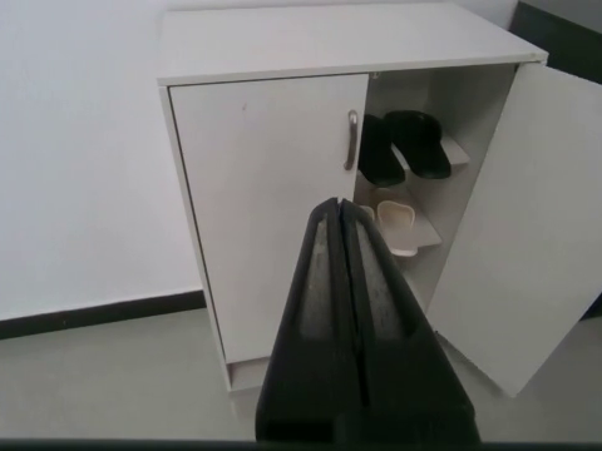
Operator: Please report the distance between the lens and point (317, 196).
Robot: The depth is 611 mm.
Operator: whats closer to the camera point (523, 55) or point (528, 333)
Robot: Point (523, 55) is nearer the lens.
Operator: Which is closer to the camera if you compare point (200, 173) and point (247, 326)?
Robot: It's point (200, 173).
